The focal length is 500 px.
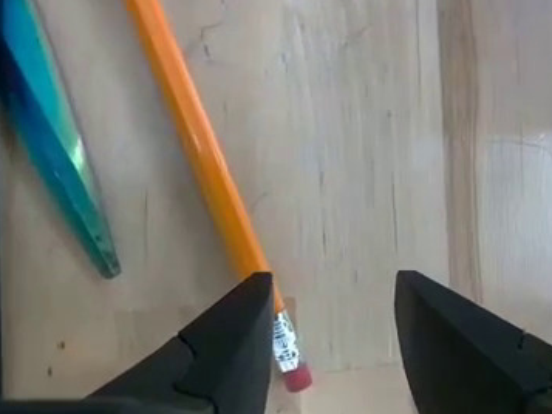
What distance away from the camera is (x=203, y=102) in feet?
0.406

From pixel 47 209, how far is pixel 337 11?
0.086m

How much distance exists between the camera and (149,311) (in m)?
0.119

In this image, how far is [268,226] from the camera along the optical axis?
12.6 centimetres

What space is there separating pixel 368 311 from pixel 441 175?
0.042 meters

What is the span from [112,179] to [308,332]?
2.37 inches

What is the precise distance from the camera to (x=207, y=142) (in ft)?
0.394

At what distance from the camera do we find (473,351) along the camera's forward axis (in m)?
0.072

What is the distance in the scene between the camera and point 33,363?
4.49 inches

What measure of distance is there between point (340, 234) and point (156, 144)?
5.0 centimetres

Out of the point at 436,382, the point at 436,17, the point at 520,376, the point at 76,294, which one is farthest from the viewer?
the point at 436,17

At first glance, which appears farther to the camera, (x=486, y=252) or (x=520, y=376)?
(x=486, y=252)

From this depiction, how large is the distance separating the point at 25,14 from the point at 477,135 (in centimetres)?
11.5

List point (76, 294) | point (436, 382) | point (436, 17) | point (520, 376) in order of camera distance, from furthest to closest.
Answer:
1. point (436, 17)
2. point (76, 294)
3. point (436, 382)
4. point (520, 376)

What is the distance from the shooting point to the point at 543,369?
0.064 meters

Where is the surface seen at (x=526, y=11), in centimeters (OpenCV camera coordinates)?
(7.2, -5.6, 14.2)

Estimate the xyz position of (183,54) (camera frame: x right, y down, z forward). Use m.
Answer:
(-0.022, -0.037, 0.123)

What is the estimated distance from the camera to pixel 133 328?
119 mm

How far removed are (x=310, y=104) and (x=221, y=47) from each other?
2.6 cm

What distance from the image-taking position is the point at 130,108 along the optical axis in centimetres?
12.0

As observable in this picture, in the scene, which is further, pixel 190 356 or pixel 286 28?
pixel 286 28

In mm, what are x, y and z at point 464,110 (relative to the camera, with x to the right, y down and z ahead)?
(52, -27, 137)

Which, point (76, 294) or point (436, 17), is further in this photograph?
point (436, 17)
